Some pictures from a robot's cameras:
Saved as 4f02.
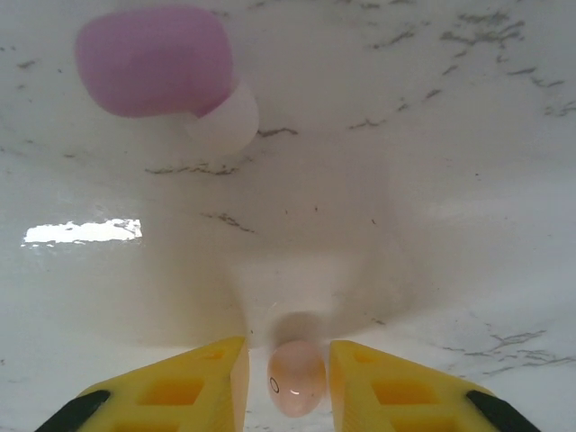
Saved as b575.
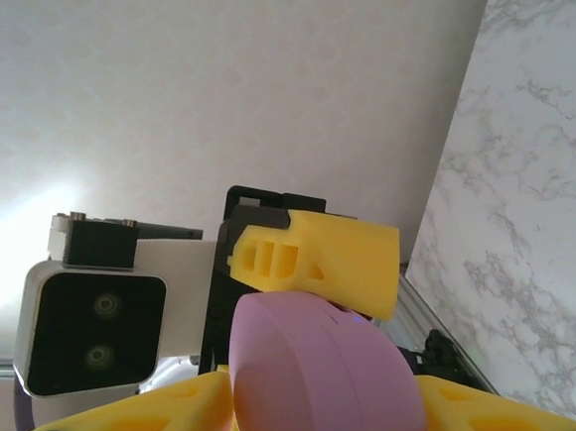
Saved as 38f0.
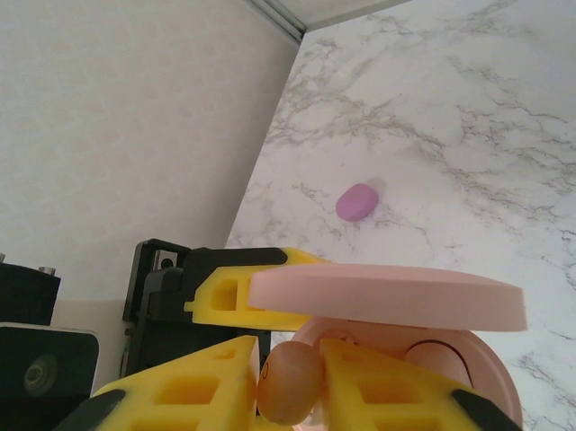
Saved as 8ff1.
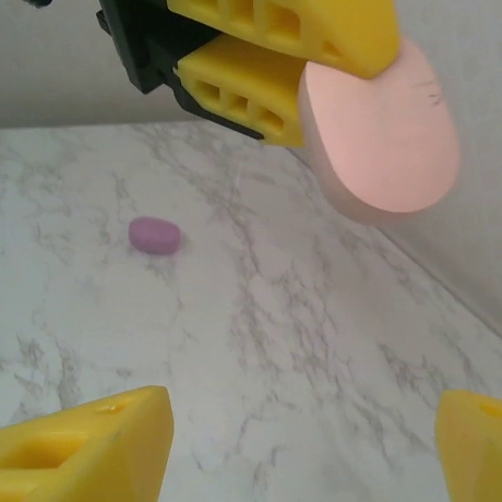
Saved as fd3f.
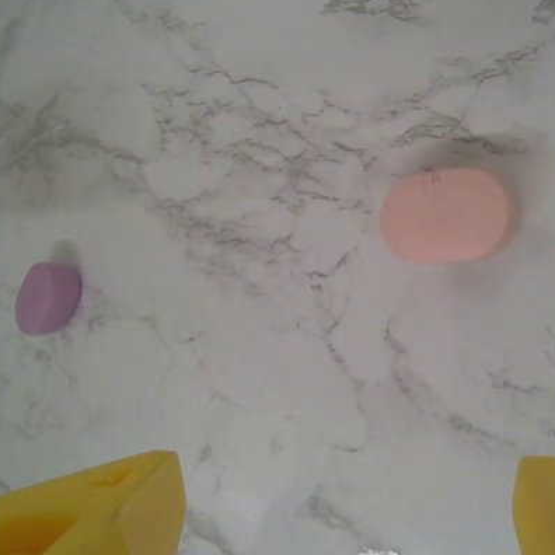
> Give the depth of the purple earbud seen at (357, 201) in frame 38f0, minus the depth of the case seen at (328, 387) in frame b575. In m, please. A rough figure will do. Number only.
0.41
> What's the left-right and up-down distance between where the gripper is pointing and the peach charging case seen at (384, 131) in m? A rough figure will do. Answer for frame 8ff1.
0.02 to the right, then 0.05 up
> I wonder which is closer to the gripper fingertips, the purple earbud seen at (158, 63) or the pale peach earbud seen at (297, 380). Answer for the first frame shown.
pale peach earbud
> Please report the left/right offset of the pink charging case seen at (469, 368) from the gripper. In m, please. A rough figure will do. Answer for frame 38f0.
0.04 to the right
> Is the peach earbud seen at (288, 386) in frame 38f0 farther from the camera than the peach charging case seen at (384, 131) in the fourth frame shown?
No.
